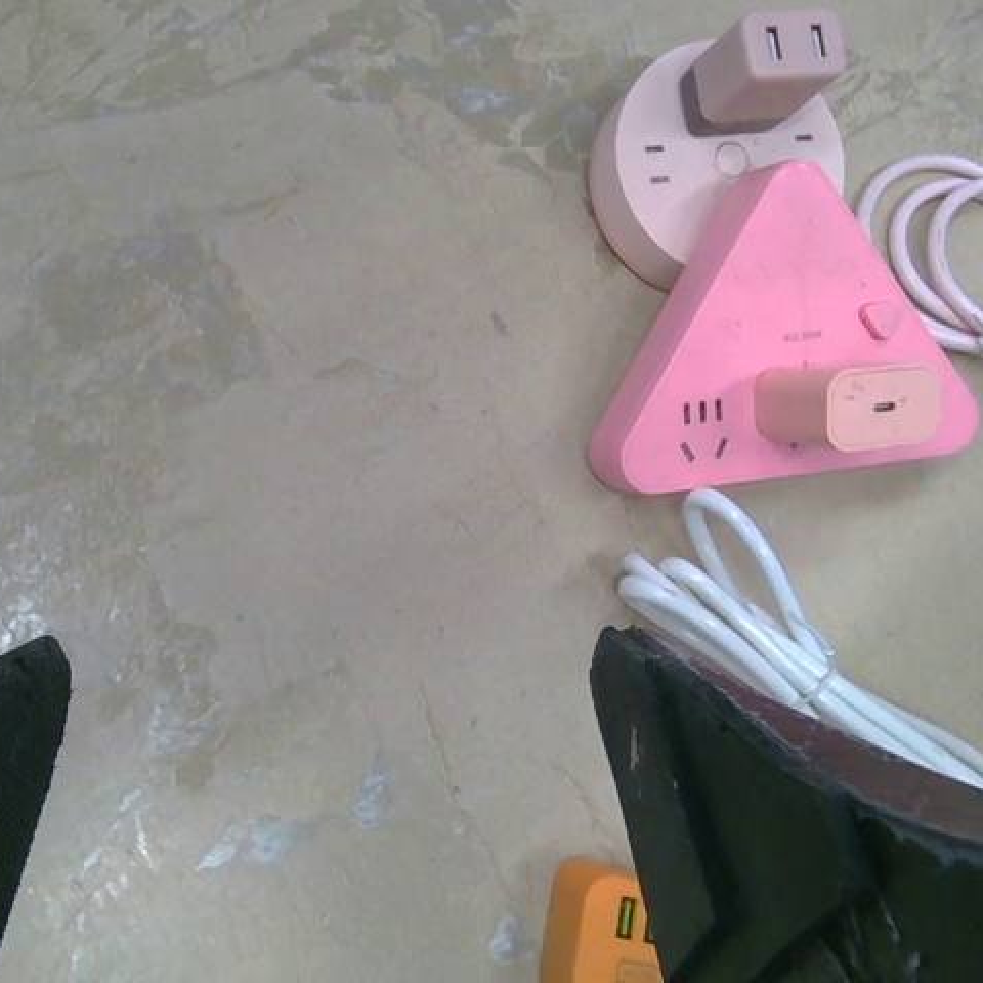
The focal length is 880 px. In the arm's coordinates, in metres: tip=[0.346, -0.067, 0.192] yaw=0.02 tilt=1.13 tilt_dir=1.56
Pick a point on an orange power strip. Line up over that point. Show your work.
Orange power strip: pixel (599, 943)
Going straight down, the gripper lands at: (326, 706)
Error right in the picture ≈ 0.088 m
Error up in the picture ≈ -0.075 m
Picture right, in the arm's axes = (cos(yaw), sin(yaw)) = (cos(0.02), sin(0.02)) = (1.000, 0.020)
Picture up, in the arm's axes = (-sin(yaw), cos(yaw)) = (-0.020, 1.000)
Move = error right × picture right + error up × picture up = 0.088 × (1.000, 0.020) + (-0.075) × (-0.020, 1.000) = (0.089, -0.073) m
New position = tip + move = (0.346, -0.067) + (0.089, -0.073) = (0.435, -0.140) m
Distance to move = √(0.089² + (-0.073)²) = 0.115 m
Lined up already (within 0.02 m)? 0.115 ≥ 0.02, so no
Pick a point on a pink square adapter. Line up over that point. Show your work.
Pink square adapter: pixel (791, 379)
Going straight down, the gripper lands at: (326, 706)
Error right in the picture ≈ 0.156 m
Error up in the picture ≈ 0.108 m
Picture right, in the arm's axes = (cos(yaw), sin(yaw)) = (cos(0.02), sin(0.02)) = (1.000, 0.020)
Picture up, in the arm's axes = (-sin(yaw), cos(yaw)) = (-0.020, 1.000)
Move = error right × picture right + error up × picture up = 0.156 × (1.000, 0.020) + 0.108 × (-0.020, 1.000) = (0.154, 0.111) m
New position = tip + move = (0.346, -0.067) + (0.154, 0.111) = (0.500, 0.044) m
Distance to move = √(0.154² + 0.111²) = 0.190 m
Lined up already (within 0.02 m)? 0.190 ≥ 0.02, so no
